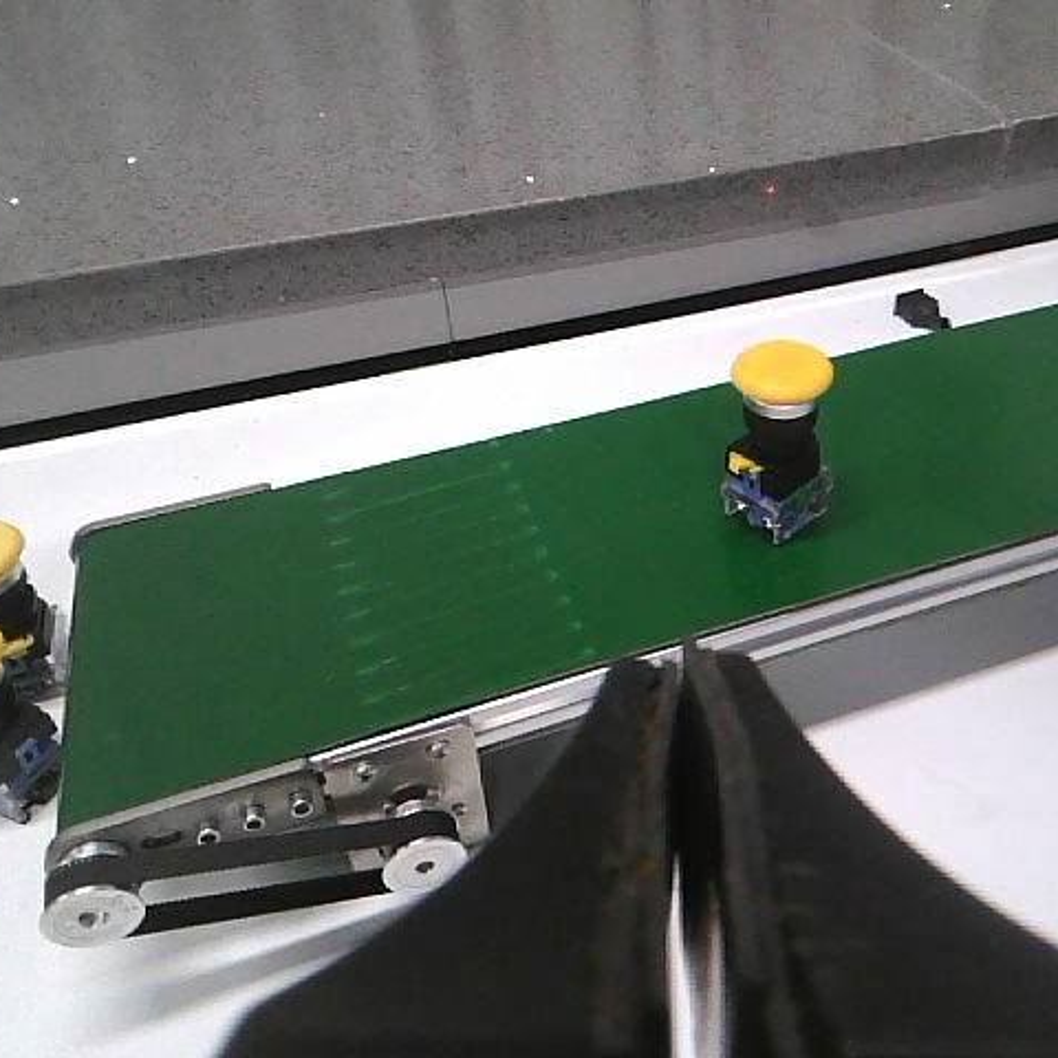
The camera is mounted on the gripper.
How broad is the yellow button @ 776,373 (m)?
0.036
